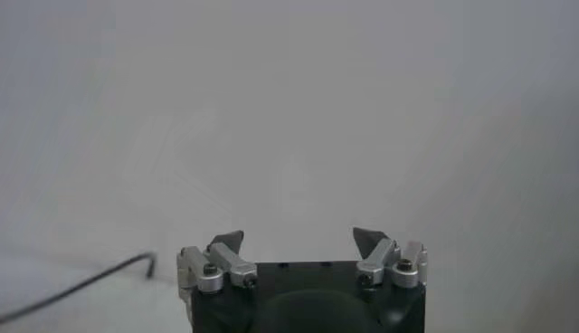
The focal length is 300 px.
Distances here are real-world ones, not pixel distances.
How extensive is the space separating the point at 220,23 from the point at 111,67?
0.174 metres

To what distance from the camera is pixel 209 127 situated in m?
0.423

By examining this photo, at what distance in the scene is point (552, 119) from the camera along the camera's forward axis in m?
0.372

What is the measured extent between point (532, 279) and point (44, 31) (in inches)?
30.79

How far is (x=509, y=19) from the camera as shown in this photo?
353 mm

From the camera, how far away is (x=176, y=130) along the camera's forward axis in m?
0.431

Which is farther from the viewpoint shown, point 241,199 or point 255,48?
point 241,199

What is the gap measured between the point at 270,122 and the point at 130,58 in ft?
0.721

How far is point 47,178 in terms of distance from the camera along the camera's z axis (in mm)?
477

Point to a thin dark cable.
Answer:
[81,282]

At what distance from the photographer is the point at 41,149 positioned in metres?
0.472

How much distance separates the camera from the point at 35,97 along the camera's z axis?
45.2cm

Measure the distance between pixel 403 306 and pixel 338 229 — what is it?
299 mm

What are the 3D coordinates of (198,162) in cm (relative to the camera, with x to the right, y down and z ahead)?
(-13.6, -1.4, 43.7)

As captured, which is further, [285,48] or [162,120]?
[162,120]

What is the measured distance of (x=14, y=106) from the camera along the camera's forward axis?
0.460 meters

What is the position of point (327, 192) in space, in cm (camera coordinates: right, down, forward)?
(5.0, 2.9, 42.3)
